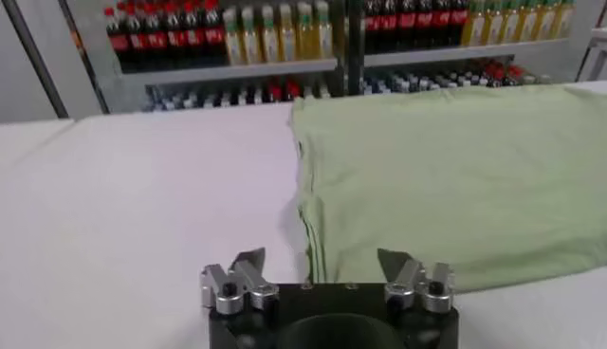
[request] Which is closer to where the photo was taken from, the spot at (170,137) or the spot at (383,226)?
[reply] The spot at (383,226) is nearer.
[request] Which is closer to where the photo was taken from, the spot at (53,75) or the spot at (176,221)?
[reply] The spot at (176,221) is nearer.
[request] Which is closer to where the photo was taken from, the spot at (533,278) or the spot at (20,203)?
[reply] The spot at (533,278) is nearer.
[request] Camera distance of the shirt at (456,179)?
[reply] That's 38.0 centimeters.
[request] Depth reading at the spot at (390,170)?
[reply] Around 40.5 centimeters.
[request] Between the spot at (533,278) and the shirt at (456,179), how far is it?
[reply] I'd say 14.5 centimeters.
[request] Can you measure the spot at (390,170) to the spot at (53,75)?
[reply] 214.6 centimeters
